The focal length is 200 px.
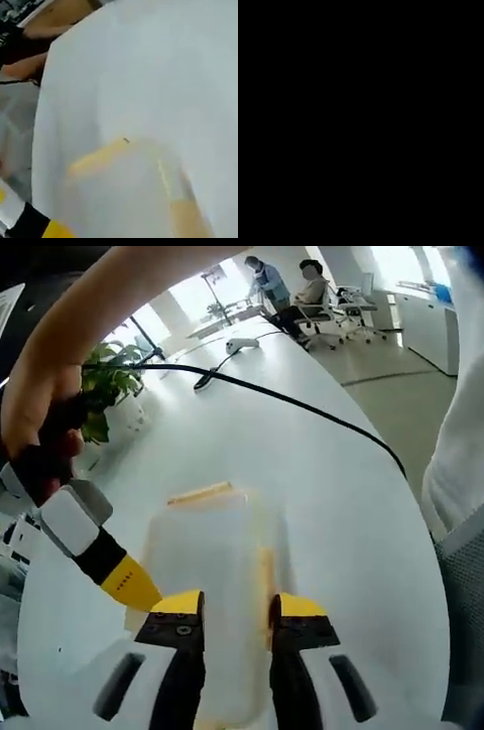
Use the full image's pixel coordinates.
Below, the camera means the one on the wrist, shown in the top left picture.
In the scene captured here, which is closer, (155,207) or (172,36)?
(155,207)

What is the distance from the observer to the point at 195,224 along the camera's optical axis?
15.8 cm

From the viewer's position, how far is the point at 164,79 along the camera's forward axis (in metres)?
0.267

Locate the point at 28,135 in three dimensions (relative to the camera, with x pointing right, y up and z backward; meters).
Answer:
(-0.205, -0.028, -0.421)

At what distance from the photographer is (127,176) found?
0.735ft

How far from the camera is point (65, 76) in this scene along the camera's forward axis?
1.388 feet

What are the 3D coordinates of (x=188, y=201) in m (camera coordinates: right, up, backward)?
(0.066, -0.079, -0.173)

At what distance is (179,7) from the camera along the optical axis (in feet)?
1.171

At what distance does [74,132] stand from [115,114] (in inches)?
3.08

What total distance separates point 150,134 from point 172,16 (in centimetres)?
25.6

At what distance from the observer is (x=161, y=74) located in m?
0.275

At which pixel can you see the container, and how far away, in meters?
(126,203), 0.208 meters

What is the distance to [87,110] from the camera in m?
0.319

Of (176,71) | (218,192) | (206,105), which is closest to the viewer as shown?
(218,192)

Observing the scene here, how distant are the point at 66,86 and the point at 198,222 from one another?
34.2cm

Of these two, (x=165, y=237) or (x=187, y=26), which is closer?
(x=165, y=237)

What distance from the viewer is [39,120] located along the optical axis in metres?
0.397

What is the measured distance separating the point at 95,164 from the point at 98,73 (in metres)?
0.173
